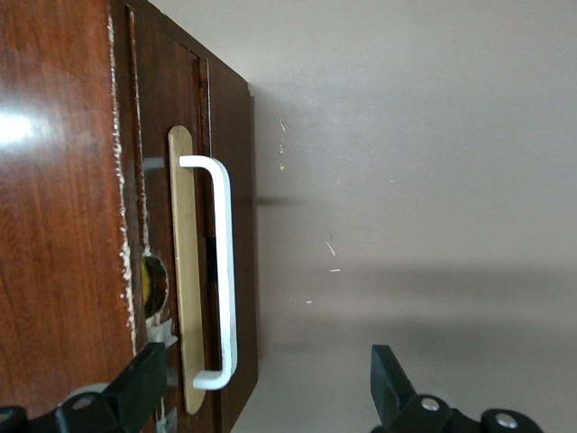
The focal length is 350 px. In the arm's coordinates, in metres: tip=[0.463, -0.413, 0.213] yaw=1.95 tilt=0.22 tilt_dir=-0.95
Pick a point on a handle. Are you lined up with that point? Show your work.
Handle: pixel (221, 271)
Going straight down, the gripper lands at: (326, 249)
Offset right in the picture ≈ -0.051 m
Offset up in the picture ≈ 0.018 m (measured in the arm's xy plane; from this camera angle, the point appears below the landing spot)
Picture right, in the arm's axes = (cos(yaw), sin(yaw)) = (cos(1.95), sin(1.95)) = (-0.370, 0.929)
Picture up, in the arm's axes = (-sin(yaw), cos(yaw)) = (-0.929, -0.370)
Move = offset right × picture right + offset up × picture up = -0.051 × (-0.370, 0.929) + 0.018 × (-0.929, -0.370) = (0.002, -0.054) m
Target = tip + move = (0.463, -0.413) + (0.002, -0.054) = (0.465, -0.467) m
Distance to move = √(0.002² + (-0.054)²) = 0.054 m
Lined up (within 0.02 m)? 0.054 ≥ 0.02, so no
